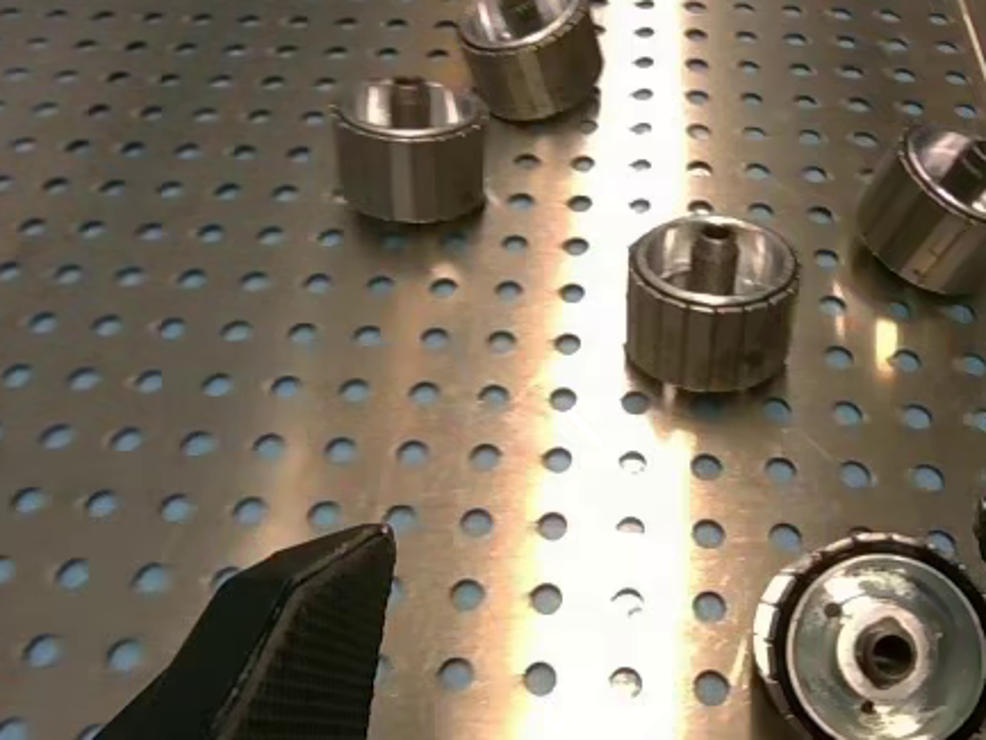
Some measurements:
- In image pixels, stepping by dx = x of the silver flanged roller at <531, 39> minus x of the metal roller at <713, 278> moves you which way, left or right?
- left
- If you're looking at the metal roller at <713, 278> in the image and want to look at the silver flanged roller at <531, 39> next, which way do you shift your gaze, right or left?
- left
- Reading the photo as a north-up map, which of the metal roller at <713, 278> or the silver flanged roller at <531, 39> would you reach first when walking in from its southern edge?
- the metal roller
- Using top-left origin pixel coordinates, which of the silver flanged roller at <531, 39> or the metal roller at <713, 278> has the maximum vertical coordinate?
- the metal roller
